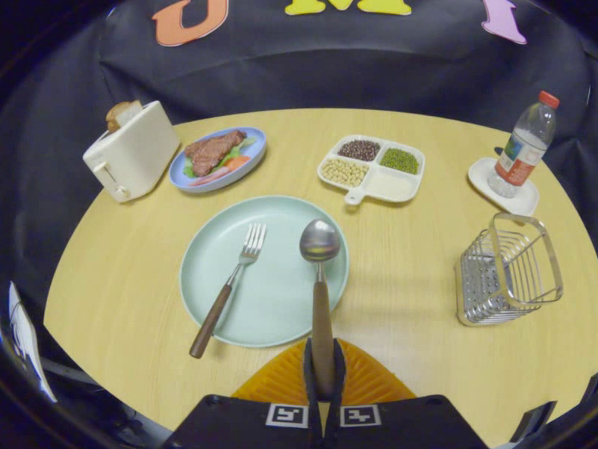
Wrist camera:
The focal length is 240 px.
Depth of the spot at [388, 155] from the viewer? A rough figure will do.
396 mm
Which is farther away in this picture, the spot at [381, 121] or the spot at [484, 239]?
the spot at [381, 121]
Estimate how far from the lens the spot at [192, 164] is. A rough figure will do.
429 mm
Estimate how far from the lens the spot at [309, 119] is. A rough figure will do.
561 mm
Where along the depth axis is the spot at [508, 314], counting from the camera? A rough figure will do.
146 mm
So is the spot at [514, 207] further from the camera than 600 mm, would you say?
no
